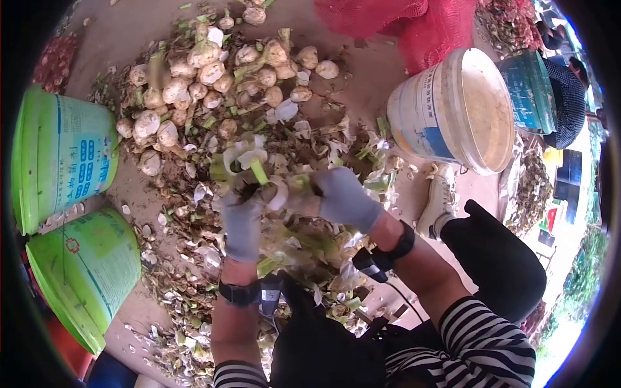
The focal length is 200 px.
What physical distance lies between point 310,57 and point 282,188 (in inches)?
11.50

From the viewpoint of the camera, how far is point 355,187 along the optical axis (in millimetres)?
266

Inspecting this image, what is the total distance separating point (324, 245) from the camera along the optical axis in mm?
345

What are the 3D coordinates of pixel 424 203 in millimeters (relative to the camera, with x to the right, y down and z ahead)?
(345, 51, 544)

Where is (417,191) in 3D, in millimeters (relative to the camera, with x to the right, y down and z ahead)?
(307, 12, 526)

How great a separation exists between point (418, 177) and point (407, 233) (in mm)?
318

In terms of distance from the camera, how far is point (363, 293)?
55.0cm

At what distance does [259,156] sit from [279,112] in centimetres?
14.3

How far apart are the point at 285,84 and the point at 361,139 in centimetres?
22.3

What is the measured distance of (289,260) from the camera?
352mm

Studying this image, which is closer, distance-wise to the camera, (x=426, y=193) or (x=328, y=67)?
(x=328, y=67)

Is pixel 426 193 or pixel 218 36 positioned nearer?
pixel 218 36

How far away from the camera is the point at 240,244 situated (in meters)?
0.264

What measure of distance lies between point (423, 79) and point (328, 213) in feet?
1.083

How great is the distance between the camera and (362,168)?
0.477 m

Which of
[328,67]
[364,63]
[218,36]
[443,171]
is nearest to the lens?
[218,36]

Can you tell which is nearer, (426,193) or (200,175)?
(200,175)

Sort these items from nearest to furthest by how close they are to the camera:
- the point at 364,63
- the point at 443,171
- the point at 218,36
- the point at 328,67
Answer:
the point at 218,36 → the point at 328,67 → the point at 364,63 → the point at 443,171

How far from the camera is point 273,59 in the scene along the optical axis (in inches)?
12.05

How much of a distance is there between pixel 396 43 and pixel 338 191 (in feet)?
1.619

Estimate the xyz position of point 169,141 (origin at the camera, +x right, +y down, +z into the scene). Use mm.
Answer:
(-283, -91, 312)

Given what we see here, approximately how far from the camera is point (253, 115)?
40.7 centimetres

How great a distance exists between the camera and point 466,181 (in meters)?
0.583
